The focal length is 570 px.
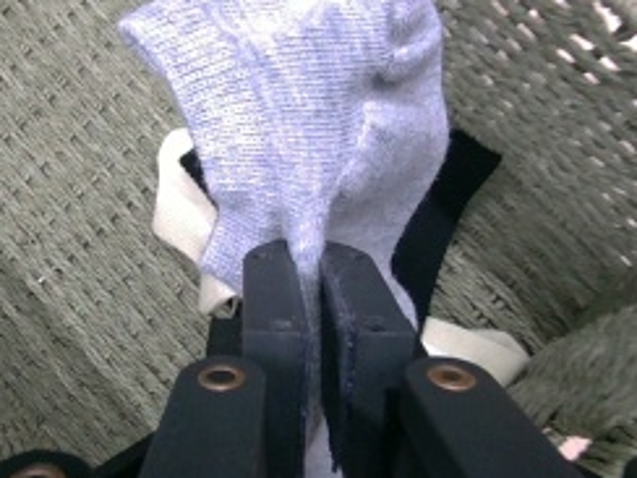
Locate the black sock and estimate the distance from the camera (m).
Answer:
(445, 202), 0.268 m

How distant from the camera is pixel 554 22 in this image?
195mm

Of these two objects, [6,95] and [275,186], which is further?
[6,95]

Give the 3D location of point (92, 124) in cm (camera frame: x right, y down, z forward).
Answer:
(-11.7, -6.0, 28.3)

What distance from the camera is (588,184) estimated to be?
0.800ft

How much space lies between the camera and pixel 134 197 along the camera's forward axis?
0.28 m

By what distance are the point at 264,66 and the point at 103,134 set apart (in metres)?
0.21

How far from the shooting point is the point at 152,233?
0.27 metres

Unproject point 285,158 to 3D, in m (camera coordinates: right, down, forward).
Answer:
(-0.006, -0.015, 0.107)

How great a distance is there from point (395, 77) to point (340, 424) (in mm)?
64

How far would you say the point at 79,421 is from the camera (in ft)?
0.84

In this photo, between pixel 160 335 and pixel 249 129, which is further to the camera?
pixel 160 335

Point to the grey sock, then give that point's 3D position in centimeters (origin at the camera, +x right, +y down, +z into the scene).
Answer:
[314, 108], at (-0.1, -2.3, 10.3)

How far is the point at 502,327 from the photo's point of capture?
27.1 centimetres

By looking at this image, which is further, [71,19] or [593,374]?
[71,19]

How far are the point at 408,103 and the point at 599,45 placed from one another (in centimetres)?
10.3

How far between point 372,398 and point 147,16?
77 millimetres

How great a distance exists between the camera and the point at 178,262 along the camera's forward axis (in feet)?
0.89

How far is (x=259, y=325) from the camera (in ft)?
0.26
